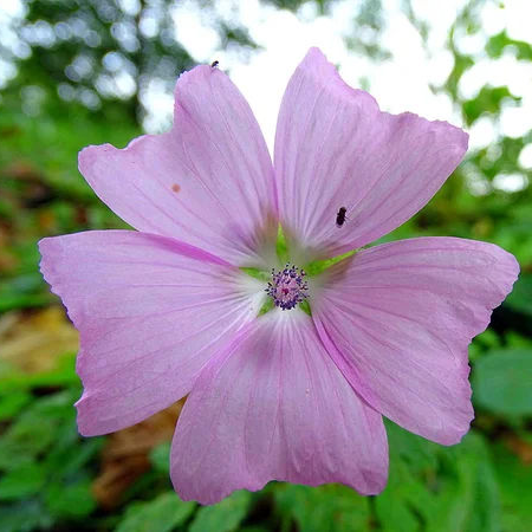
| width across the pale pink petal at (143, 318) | 24 millimeters |
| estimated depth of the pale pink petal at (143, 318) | 73 millimeters |
